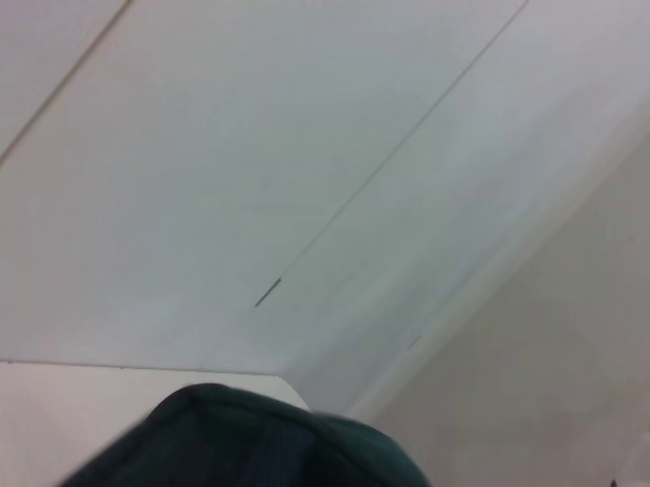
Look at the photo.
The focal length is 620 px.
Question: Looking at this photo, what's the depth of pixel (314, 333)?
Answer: Approx. 87.8 cm.

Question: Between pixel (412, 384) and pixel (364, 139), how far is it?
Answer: Approx. 104.1 cm.

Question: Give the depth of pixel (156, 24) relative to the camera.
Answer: Approx. 36.1 cm.

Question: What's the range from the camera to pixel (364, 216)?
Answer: Approx. 71.6 cm.

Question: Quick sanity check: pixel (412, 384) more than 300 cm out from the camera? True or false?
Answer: False.

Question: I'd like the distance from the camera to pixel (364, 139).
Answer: Approx. 59.9 cm.

